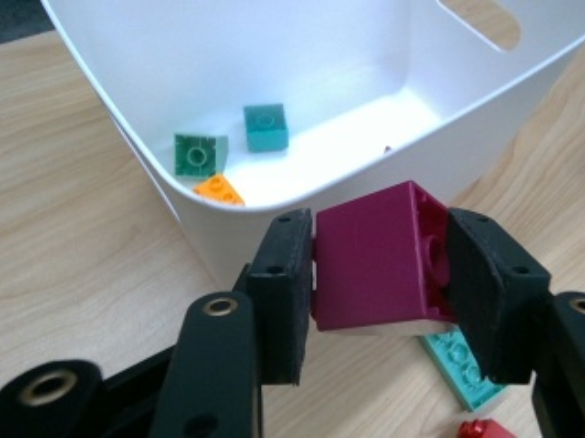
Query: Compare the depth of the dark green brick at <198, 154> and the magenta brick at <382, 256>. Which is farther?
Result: the dark green brick
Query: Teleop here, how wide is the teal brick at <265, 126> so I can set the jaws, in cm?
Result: about 3.1 cm
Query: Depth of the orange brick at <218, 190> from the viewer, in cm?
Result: about 27.5 cm
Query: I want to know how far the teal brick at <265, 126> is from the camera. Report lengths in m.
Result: about 0.307 m
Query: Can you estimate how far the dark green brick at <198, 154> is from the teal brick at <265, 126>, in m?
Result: about 0.055 m
